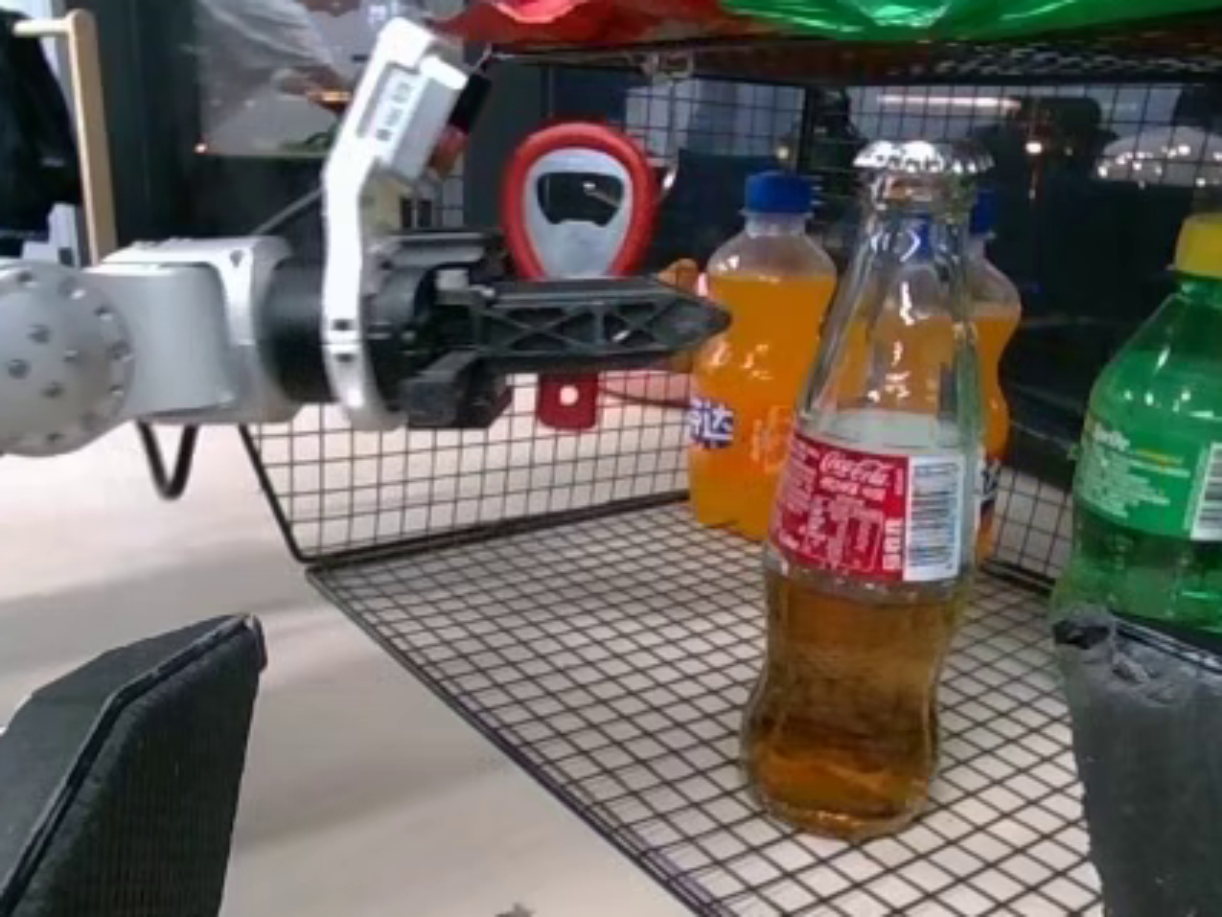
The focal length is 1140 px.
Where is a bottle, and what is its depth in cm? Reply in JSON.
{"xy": [869, 553], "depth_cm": 28.0}
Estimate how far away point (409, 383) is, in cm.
34.2
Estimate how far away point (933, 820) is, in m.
0.315
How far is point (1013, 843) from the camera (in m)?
0.305
